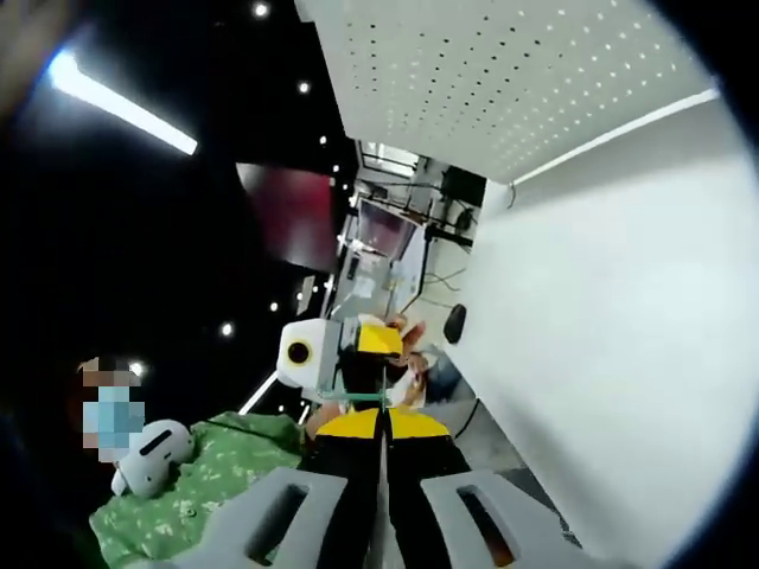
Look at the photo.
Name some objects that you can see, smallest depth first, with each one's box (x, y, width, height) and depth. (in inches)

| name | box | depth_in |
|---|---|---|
| black computer mouse | [444, 305, 22, 39] | 22.9 |
| red display screen | [237, 164, 100, 109] | 30.9 |
| computer monitor | [357, 200, 62, 61] | 37.3 |

